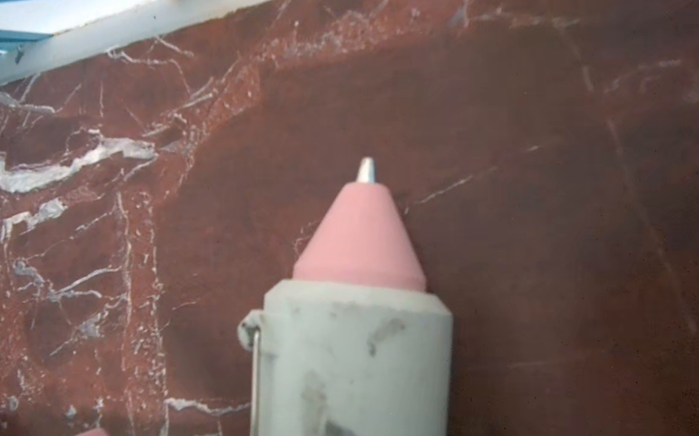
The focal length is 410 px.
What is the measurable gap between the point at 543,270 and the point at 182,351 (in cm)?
11.0

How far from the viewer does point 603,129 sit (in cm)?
11.2

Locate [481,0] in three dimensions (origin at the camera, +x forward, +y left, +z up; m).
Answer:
(0.129, -0.037, 0.059)

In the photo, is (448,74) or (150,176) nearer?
(448,74)

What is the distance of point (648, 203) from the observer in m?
0.106

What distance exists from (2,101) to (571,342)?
0.799 ft

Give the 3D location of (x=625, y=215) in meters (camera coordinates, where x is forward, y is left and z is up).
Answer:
(0.107, -0.065, 0.000)

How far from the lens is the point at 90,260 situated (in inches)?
5.74

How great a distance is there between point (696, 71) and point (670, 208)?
3.2 centimetres

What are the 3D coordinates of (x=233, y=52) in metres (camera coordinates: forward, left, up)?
(0.150, 0.043, 0.056)

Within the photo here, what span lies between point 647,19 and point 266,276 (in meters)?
0.120

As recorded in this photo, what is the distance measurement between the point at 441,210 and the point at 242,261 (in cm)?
6.3

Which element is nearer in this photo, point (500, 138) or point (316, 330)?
point (316, 330)

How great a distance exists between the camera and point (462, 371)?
0.107m

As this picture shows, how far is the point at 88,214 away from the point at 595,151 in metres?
0.169

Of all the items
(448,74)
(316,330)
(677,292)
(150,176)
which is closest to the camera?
(316,330)

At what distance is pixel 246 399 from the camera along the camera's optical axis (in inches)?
4.69

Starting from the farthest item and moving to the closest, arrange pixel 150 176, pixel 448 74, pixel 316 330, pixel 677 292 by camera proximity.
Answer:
pixel 150 176 > pixel 448 74 > pixel 677 292 > pixel 316 330

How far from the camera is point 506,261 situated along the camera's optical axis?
0.363 feet

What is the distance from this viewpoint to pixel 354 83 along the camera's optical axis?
0.133 meters

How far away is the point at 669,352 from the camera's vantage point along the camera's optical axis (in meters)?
0.098

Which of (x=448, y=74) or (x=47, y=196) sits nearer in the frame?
(x=448, y=74)

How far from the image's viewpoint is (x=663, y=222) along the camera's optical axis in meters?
0.105
